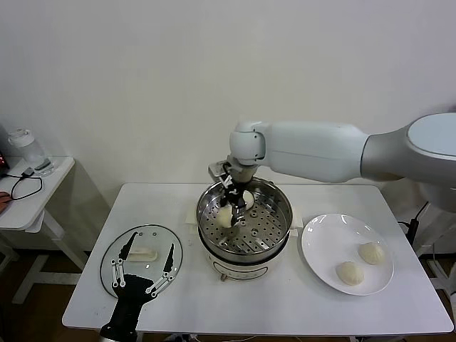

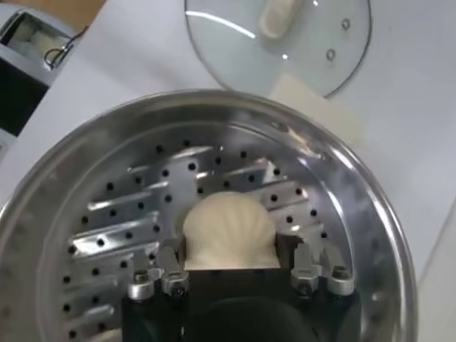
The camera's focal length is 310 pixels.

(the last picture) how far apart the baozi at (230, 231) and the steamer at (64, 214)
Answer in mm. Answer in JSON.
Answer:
{"answer_mm": 138}
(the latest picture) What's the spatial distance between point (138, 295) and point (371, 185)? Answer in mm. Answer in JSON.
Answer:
{"answer_mm": 181}
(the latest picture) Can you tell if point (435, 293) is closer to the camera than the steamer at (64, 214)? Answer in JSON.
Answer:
{"answer": false}
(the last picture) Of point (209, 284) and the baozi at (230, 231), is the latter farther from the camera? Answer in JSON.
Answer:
{"answer": true}
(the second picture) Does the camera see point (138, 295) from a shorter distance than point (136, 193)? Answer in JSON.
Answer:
{"answer": true}
